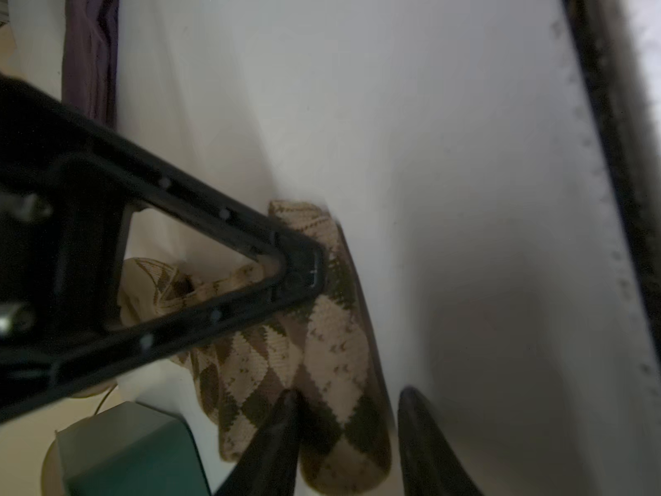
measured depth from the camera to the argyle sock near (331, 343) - 9 cm
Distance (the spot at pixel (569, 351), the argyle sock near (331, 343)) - 6 cm
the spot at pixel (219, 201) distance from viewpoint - 8 cm
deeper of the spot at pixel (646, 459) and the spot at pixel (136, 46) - the spot at pixel (136, 46)
